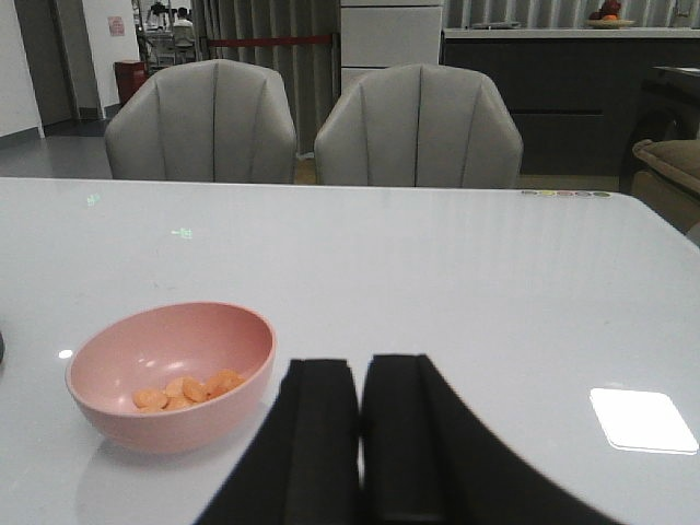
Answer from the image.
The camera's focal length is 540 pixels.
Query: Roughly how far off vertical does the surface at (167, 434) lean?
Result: About 14 deg.
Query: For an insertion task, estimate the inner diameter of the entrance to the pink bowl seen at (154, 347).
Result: About 12.6 cm.
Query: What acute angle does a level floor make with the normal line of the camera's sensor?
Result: About 24 deg.
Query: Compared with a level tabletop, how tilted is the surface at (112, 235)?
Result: About 0 deg.
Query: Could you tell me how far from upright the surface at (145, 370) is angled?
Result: About 39 deg.
